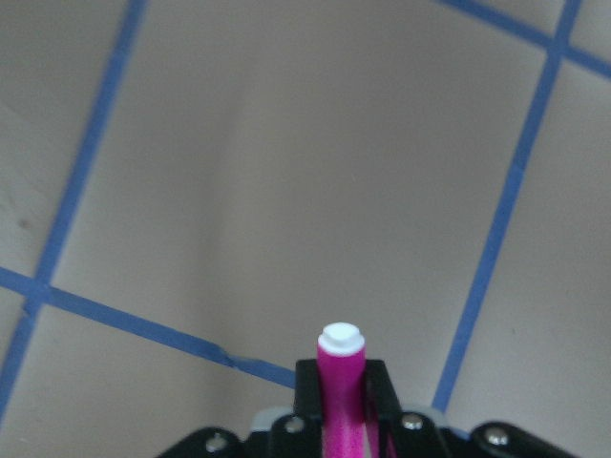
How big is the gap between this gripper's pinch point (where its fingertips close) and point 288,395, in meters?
0.103

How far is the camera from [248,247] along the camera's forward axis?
248 millimetres

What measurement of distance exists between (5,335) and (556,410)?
0.322m

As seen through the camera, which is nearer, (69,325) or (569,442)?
(69,325)

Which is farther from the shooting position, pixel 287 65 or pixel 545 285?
pixel 545 285

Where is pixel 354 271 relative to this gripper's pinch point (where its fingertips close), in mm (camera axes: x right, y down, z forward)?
(14, -34, 95)

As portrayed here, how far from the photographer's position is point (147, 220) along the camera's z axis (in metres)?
0.242

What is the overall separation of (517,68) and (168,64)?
200mm

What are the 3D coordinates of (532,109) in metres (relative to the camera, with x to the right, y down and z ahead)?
(0.131, -0.069, 0.261)

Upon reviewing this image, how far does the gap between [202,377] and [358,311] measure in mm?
95

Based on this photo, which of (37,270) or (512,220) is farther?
(512,220)

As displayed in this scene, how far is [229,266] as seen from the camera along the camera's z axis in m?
0.247

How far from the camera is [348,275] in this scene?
0.834 feet

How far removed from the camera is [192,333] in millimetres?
246

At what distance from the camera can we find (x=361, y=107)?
251mm

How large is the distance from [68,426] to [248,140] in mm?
186

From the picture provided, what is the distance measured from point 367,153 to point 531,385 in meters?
0.172

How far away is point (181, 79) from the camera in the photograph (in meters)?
0.240

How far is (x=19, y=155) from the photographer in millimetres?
234

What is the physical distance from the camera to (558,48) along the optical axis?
0.262m

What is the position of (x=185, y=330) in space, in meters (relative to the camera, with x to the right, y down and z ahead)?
(-0.070, 0.058, 0.246)

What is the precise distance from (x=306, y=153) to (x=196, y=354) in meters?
0.129

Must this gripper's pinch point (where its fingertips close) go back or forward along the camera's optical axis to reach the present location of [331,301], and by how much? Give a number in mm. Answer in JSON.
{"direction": "forward", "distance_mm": 94}

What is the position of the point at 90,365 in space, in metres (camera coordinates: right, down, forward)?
(-0.121, 0.077, 0.242)

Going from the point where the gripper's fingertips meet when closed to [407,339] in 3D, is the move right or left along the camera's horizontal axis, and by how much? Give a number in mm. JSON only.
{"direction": "right", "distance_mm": 45}
